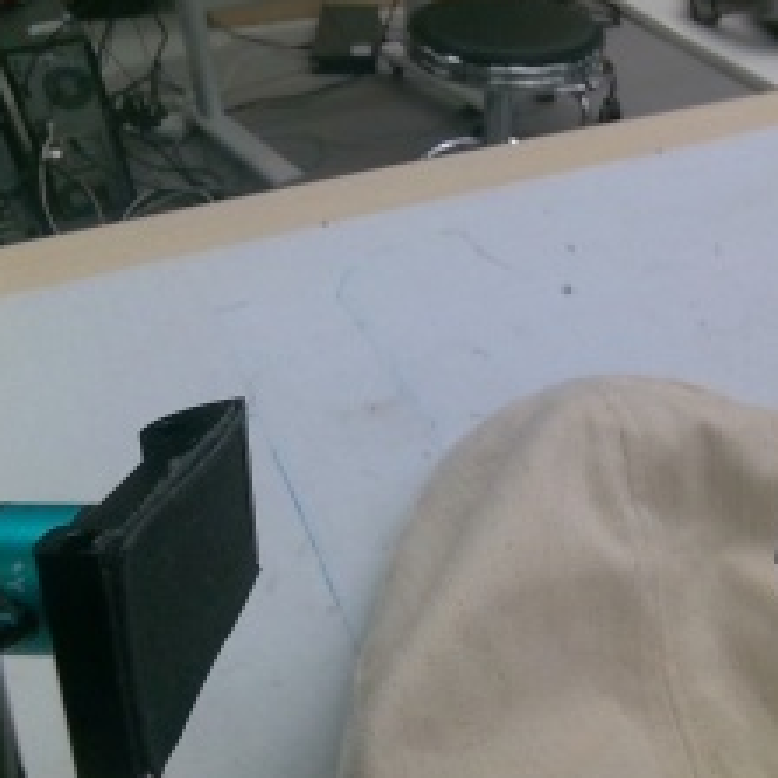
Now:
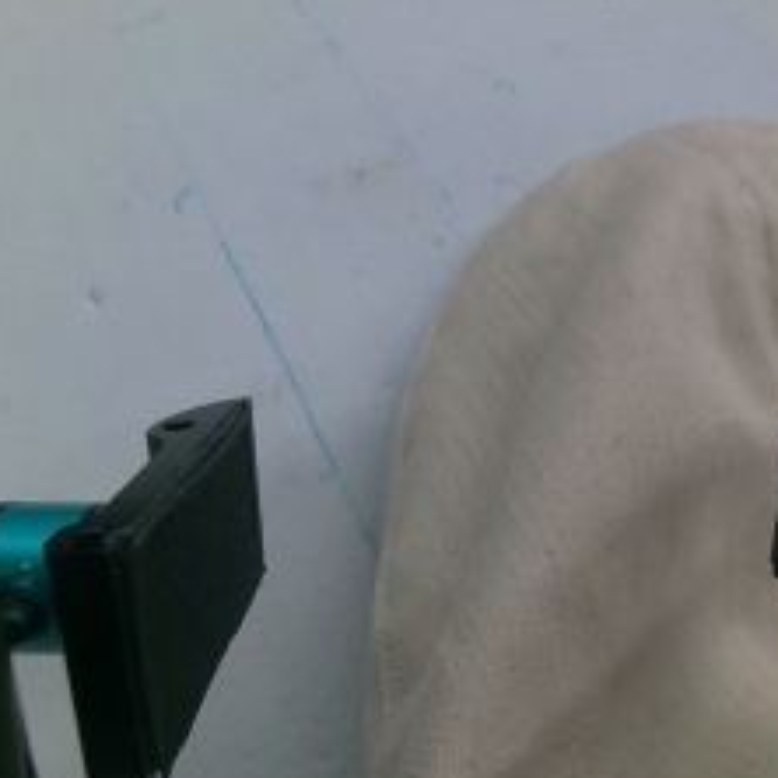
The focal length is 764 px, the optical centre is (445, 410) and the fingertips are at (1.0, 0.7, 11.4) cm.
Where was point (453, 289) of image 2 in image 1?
[430, 480]
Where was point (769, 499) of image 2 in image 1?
[627, 608]
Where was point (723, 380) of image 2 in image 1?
[590, 524]
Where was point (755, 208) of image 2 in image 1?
[614, 421]
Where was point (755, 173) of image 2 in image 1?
[618, 402]
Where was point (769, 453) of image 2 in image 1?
[623, 575]
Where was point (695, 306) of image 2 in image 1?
[573, 479]
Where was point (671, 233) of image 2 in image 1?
[559, 434]
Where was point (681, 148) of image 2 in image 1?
[578, 388]
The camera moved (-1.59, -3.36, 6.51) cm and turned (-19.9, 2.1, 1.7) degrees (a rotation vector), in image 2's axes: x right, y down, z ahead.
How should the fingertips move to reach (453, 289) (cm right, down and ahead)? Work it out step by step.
Same point in image 1: (430, 480)
Lens distortion: small
Without the rotation = (430, 480) rotated by (19.9, -2.1, -1.7) degrees = (399, 211)
Disparity in y = 211 - 289 = -78 px
Pixels from centre = 211 - 410 = -199 px
Depth = (focal length * move down - pixels from centre * move ahead) / disparity = (764 * (-3.36) - (-199) * 6.51) / (-78) = (-2567.04 - (-1295.49)) / (-78) = -1271.55 / (-78) = 16.3 cm
Right of the camera = (x - centre x) * depth / focal length = (453 - 445) * 16.3 / 764 = 0.2 cm
Down from the camera = (y - centre y) * depth / focal length = (289 - 410) * 16.3 / 764 = -2.6 cm
Offset = (right, down, depth) - fingertips = (0.2, -2.6, 16.3) - (1.0, 0.7, 11.4) = (-0.8, -3.3, 4.9) cm
Between the fingers? no
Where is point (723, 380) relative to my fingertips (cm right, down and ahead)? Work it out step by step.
Same point in image 1: (590, 524)
Lens distortion: small
Without the rotation = (590, 524) rotated by (19.9, -2.1, -1.7) degrees = (562, 252)
Disparity in x = 562 - 723 = -161 px
Pixels from centre = 562 - 445 = 117 px
Depth = (focal length * move right - pixels from centre * move ahead) / disparity = (764 * (-1.59) - 117 * 6.51) / (-161) = (-1214.76 - 761.67) / (-161) = -1976.43 / (-161) = 12.3 cm
Right of the camera = (x - centre x) * depth / focal length = (723 - 445) * 12.3 / 764 = 4.5 cm
Down from the camera = (y - centre y) * depth / focal length = (380 - 410) * 12.3 / 764 = -0.5 cm
Offset = (right, down, depth) - fingertips = (4.5, -0.5, 12.3) - (1.0, 0.7, 11.4) = (3.5, -1.2, 0.9) cm
Between the fingers? maybe
